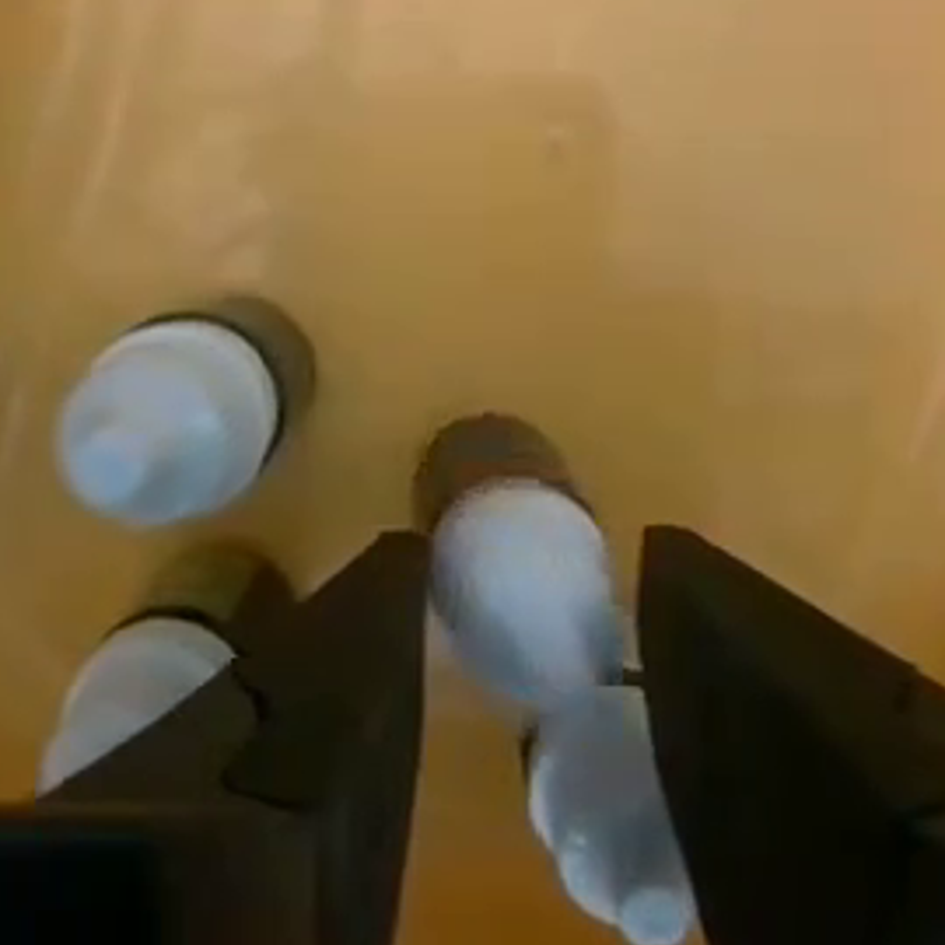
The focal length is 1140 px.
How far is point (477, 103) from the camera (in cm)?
12.8
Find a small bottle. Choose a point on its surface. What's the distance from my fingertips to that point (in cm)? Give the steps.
Where the fingertips would meet: at (542, 573), depth ≈ 11.0 cm
Small bottle: at (190, 400), depth ≈ 9.8 cm
Forward = object depth − fingertip depth = 9.8 − 11.0 = -1.2 cm
Right of the fingertips ≈ -3.1 cm
Down from the fingertips ≈ -1.7 cm
Straight-line distance = √(forward² + right² + down²) = √((-1.2)² + (-3.1)² + (-1.7)²) = 3.7 cm
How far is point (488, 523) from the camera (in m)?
0.102
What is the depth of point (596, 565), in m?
0.102
